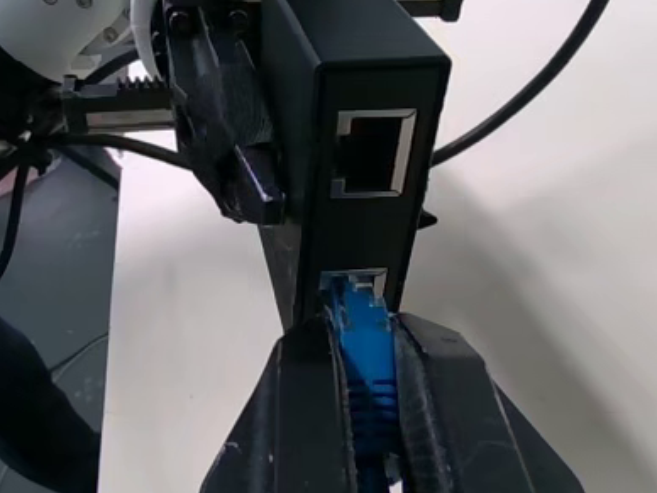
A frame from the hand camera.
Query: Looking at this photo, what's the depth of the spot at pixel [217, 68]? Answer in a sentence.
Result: In camera coordinates, the spot at pixel [217, 68] has a depth of 12 cm.
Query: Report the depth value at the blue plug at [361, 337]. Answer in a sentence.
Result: The picture puts the blue plug at [361, 337] at a depth of 9 cm.
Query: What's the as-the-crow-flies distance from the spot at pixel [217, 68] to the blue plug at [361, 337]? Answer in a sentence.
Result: The distance from the spot at pixel [217, 68] to the blue plug at [361, 337] is 6 cm.
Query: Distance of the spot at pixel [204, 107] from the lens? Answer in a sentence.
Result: From the lens, the spot at pixel [204, 107] is about 12 cm away.
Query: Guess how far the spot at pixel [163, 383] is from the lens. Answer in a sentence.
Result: The camera is separated from the spot at pixel [163, 383] by 29 cm.
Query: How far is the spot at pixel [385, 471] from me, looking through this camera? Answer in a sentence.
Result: The spot at pixel [385, 471] is at a depth of 8 cm.
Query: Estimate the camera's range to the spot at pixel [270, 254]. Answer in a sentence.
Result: In camera coordinates, the spot at pixel [270, 254] has a depth of 14 cm.
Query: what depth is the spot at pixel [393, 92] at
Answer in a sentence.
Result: The camera sees the spot at pixel [393, 92] at a depth of 10 cm.
